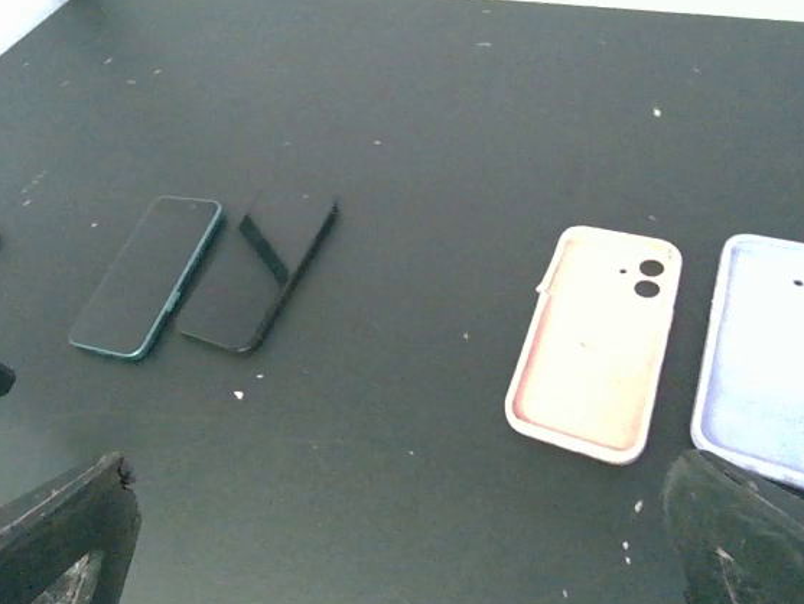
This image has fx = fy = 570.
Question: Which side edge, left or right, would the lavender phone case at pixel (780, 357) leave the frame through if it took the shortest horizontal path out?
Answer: Right

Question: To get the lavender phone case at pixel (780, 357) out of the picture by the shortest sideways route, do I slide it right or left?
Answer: Right

